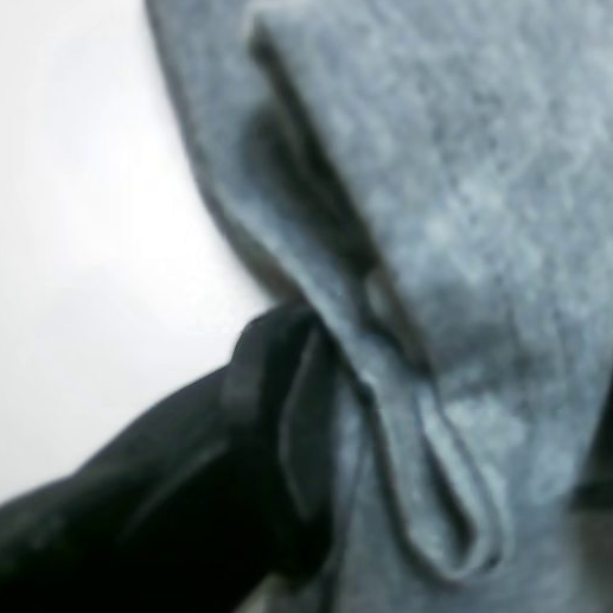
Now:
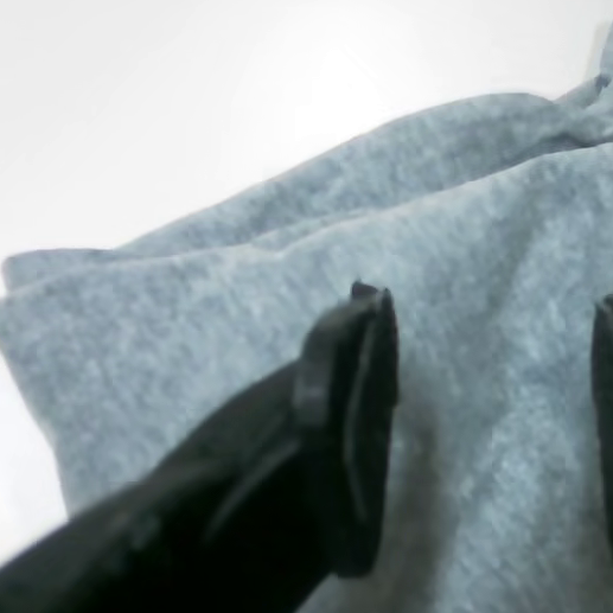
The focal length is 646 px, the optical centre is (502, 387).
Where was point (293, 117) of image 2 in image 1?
out of view
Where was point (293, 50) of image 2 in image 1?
out of view
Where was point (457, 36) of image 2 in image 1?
out of view
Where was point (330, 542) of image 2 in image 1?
on the gripper
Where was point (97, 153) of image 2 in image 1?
out of view
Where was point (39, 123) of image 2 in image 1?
out of view
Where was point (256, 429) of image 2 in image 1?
on the gripper
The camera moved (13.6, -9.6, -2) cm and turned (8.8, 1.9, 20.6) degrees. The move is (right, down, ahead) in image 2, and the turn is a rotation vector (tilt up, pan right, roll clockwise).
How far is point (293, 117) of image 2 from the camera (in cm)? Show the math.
Match in image 1: out of view, so can't triangulate
Estimated depth ≈ 21.7 cm
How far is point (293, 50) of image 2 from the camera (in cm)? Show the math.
Match in image 1: out of view, so can't triangulate
Estimated depth ≈ 22.3 cm
